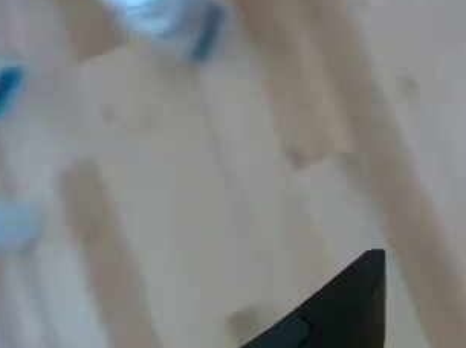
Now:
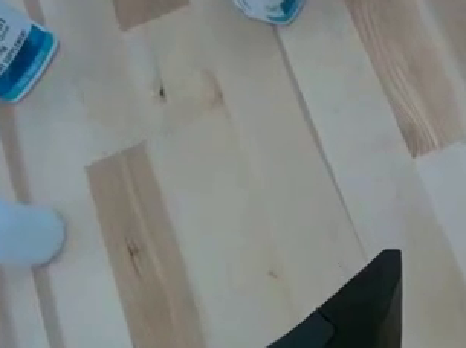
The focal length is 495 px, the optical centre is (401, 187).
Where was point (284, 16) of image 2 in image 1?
[199, 59]
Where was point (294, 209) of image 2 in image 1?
[207, 209]
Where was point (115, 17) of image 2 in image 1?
[72, 52]
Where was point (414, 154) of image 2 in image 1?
[296, 169]
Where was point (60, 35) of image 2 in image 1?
[29, 67]
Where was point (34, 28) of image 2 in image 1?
[9, 67]
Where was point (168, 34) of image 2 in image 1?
[113, 68]
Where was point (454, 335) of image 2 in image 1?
hidden
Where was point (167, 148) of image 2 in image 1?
[114, 160]
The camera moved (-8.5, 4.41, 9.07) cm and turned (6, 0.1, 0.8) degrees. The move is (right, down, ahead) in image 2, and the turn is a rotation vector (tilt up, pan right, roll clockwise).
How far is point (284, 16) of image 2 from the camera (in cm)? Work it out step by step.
Same point in image 1: (199, 59)
Lens distortion: small
Without the rotation = (199, 59) rotated by (-6, -0.1, -0.8) degrees = (201, 116)
Parallax in y = 116 - 16 = 100 px
Pixels from centre = 116 - 187 = -71 px
Depth = (focal length * move down - pixels from centre * move ahead) / parallax = (495 * 4.41 - (-71) * 9.07) / 100 = (2182.95 - (-643.97)) / 100 = 2826.92 / 100 = 28.3 cm
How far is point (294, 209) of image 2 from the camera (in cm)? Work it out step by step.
Same point in image 1: (207, 209)
Lens distortion: small
Without the rotation = (207, 209) rotated by (-6, -0.1, -0.8) degrees = (205, 264)
Parallax in x = 205 - 294 = -89 px
Pixels from centre = 205 - 401 = -196 px
Depth = (focal length * move right - pixels from centre * move ahead) / parallax = (495 * (-8.5) - (-196) * 9.07) / (-89) = (-4207.5 - (-1777.72)) / (-89) = -2429.78 / (-89) = 27.3 cm
